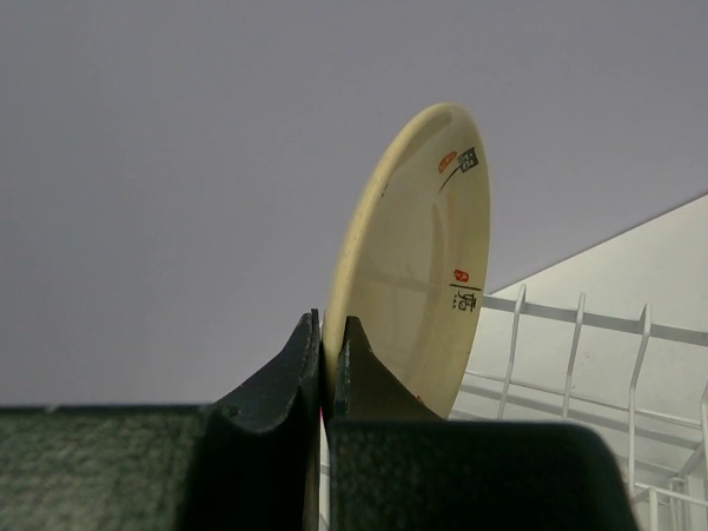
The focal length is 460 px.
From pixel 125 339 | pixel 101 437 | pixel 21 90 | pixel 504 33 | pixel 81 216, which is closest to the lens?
pixel 101 437

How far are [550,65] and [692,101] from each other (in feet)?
0.861

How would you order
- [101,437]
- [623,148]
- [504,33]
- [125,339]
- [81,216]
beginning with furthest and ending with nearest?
1. [623,148]
2. [125,339]
3. [504,33]
4. [81,216]
5. [101,437]

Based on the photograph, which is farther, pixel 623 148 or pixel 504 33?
pixel 623 148

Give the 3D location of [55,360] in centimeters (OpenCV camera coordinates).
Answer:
(-29.2, 9.4, 44.6)

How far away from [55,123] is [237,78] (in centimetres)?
13.6

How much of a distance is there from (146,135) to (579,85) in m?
0.444

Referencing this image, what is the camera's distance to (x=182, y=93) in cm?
35.4

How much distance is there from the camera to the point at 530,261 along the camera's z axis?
653 mm

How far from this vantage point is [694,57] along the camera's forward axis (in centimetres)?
54.6

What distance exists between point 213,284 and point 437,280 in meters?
0.299

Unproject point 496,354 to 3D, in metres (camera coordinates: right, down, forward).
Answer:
(0.181, 0.114, 0.584)

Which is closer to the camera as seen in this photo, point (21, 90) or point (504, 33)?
point (21, 90)

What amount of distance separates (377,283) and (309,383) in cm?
9.6

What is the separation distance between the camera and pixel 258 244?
46.0 cm

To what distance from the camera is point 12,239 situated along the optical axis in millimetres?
366

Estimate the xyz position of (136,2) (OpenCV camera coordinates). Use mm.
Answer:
(-147, -177, 309)

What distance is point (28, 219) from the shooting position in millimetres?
362

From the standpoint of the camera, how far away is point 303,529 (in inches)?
2.85

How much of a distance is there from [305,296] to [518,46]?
0.337 m

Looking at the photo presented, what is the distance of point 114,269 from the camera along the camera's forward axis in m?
0.415

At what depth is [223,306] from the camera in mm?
488
